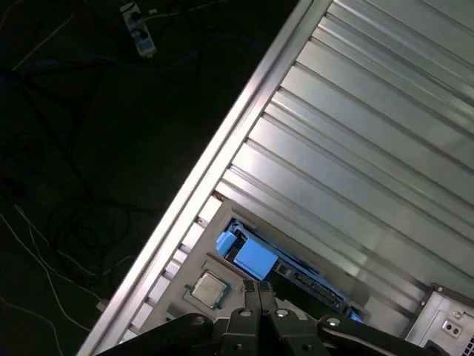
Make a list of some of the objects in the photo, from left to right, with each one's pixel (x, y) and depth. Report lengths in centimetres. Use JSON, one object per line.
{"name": "black tripod", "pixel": [78, 110], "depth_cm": 120.7}
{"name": "white power strip", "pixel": [144, 41], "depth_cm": 120.5}

